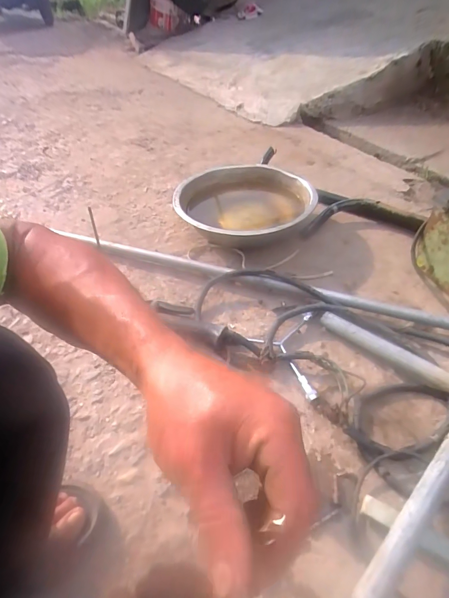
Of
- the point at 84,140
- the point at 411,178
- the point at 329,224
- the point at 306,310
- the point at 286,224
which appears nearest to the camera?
the point at 306,310

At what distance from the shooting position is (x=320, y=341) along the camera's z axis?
2.371ft

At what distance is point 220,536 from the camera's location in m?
0.162

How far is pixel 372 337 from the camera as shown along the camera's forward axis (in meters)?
0.671

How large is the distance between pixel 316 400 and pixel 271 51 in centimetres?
245.6

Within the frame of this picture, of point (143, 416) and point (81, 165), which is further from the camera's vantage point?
point (81, 165)

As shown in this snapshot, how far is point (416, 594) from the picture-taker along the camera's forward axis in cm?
42.4

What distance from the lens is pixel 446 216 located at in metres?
0.749

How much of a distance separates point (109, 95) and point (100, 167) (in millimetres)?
1039

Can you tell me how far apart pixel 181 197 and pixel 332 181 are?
1.821 feet

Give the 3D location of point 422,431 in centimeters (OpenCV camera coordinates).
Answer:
(32.3, 21.7, 57.8)

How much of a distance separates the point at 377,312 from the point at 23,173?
1.371 m

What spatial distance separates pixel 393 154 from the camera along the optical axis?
1.375m

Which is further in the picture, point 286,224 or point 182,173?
point 182,173

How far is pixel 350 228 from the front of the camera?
1.025 meters

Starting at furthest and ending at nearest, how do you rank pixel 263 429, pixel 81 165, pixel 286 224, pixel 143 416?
pixel 81 165
pixel 286 224
pixel 143 416
pixel 263 429

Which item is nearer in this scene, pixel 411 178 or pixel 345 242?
pixel 345 242

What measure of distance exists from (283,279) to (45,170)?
112.9cm

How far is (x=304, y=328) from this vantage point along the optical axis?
29.76 inches

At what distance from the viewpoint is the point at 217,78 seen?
2.108 m

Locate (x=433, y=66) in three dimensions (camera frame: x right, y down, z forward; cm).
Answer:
(108.2, -120.7, 183.0)

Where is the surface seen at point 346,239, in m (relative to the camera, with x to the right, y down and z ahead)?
(0.338, -0.166, 0.978)

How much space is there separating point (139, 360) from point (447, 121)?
2006 millimetres
